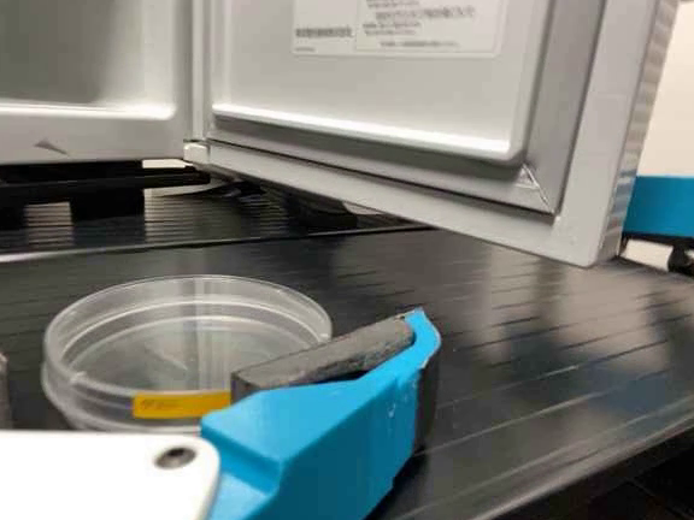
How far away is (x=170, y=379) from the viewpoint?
177 millimetres

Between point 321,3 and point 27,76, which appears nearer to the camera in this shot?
point 321,3

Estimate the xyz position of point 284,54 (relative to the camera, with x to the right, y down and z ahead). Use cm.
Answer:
(-4.1, -13.6, 36.0)

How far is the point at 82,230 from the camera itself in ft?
1.223

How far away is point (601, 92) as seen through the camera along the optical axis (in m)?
0.220

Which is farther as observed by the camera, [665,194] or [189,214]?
[189,214]

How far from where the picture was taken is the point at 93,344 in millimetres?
188

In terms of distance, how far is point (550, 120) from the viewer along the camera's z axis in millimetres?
235

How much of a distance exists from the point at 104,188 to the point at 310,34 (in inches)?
7.72

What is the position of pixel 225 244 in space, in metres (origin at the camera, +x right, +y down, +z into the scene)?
(-0.082, -0.010, 0.369)

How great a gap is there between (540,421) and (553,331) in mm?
88

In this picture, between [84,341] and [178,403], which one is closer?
[178,403]

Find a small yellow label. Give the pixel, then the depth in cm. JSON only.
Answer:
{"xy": [182, 402], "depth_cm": 15.0}

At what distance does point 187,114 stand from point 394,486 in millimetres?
393

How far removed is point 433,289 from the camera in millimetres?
310

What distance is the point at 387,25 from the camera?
0.293 meters

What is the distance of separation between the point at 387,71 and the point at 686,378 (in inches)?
8.14

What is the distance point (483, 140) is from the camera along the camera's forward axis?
258mm
